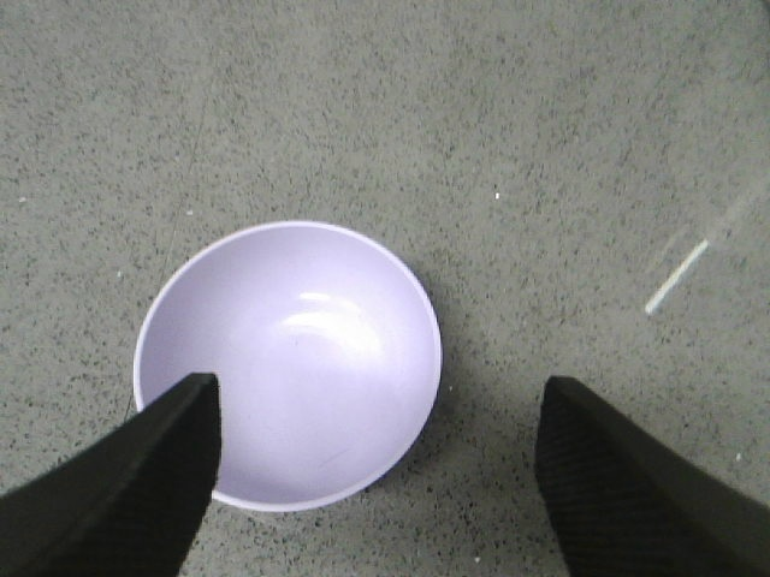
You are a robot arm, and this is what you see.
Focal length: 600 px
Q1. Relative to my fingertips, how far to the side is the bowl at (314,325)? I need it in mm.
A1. Left: 35 mm.

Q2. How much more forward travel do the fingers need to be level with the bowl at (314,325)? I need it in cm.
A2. 18.4 cm.

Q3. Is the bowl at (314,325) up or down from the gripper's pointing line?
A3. Down.

